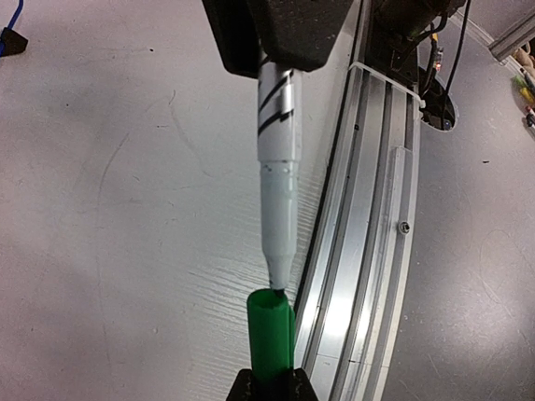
The real-world length of the white marker comes to approximately 51 millimetres.
Looking through the camera, the small green plastic cap is about 76 millimetres away.
